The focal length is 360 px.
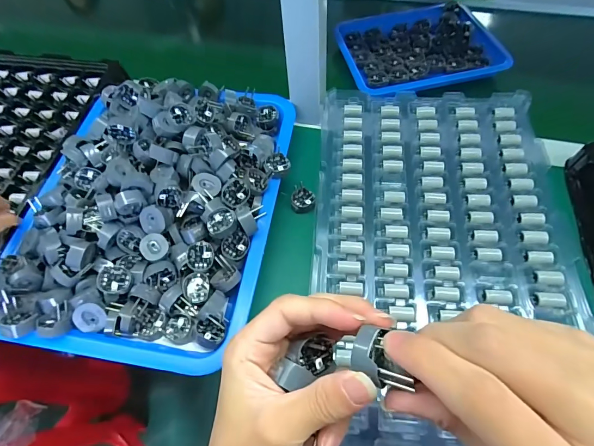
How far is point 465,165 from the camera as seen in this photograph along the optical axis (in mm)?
378

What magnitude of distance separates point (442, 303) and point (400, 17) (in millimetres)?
468

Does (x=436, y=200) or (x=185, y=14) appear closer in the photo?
(x=436, y=200)

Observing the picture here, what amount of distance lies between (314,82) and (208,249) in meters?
0.23

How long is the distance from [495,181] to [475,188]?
23 millimetres

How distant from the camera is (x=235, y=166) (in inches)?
14.83

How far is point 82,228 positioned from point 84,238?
0.064 feet

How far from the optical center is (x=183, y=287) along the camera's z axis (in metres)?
0.34

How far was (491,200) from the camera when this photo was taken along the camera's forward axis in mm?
354

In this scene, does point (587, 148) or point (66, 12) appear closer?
point (587, 148)

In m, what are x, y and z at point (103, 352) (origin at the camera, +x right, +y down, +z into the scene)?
(-0.179, 0.119, 0.329)

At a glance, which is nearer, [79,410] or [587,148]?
[587,148]

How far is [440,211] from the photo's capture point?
0.35 m

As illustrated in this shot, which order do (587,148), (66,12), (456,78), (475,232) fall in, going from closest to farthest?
1. (475,232)
2. (587,148)
3. (456,78)
4. (66,12)

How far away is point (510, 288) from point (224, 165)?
0.970ft

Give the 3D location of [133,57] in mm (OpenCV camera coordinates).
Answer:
(-993, -1006, 2161)

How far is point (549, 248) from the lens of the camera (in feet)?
1.06

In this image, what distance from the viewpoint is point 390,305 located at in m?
0.31

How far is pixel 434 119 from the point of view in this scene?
16.07 inches

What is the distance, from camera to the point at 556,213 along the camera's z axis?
349 mm

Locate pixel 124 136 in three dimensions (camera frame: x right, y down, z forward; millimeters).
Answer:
(-181, -91, 375)

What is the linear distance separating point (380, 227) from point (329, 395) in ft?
0.67

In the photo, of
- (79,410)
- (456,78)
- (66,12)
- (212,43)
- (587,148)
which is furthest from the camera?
(212,43)
